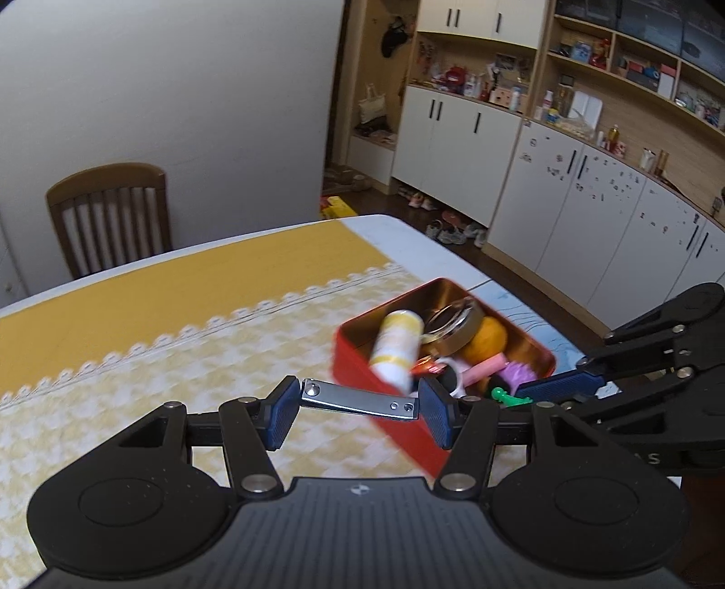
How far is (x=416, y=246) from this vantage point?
595 millimetres

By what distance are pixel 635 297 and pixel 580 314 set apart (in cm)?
37.7

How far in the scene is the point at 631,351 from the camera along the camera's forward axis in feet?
0.43

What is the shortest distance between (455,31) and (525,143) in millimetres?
933

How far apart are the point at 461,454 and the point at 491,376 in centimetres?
28.2

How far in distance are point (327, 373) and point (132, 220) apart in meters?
0.90

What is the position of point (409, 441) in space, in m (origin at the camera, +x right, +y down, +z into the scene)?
(0.044, 0.120, 0.274)

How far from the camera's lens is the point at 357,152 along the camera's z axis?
2861mm

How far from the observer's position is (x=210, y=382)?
317 mm

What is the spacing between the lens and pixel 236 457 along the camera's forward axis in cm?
6.8

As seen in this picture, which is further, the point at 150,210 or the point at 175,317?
the point at 150,210

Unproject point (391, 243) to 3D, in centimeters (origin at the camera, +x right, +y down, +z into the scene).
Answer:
(5.6, -10.1, 58.5)

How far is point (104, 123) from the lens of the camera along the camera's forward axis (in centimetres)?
68.8

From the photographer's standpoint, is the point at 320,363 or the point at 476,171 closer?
the point at 320,363

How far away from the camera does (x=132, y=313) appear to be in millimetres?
366

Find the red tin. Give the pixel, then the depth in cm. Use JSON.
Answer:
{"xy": [412, 438], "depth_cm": 26.8}

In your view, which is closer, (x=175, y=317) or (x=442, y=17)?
(x=175, y=317)

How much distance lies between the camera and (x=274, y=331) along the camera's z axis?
0.39 m

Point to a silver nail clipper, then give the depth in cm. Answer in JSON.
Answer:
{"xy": [360, 400], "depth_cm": 14.5}
